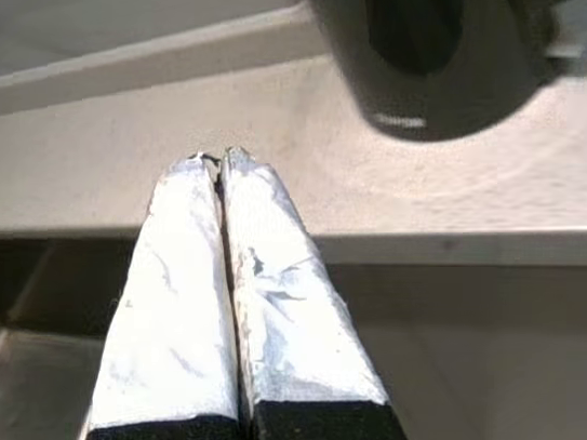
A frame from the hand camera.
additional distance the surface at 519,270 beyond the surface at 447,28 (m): 0.073
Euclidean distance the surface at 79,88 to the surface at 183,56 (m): 0.150
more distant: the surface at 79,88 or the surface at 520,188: surface at 79,88
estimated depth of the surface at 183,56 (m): 0.616
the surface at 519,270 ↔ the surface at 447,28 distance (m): 0.166
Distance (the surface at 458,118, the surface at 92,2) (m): 0.346
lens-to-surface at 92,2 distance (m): 0.617
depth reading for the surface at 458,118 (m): 0.474
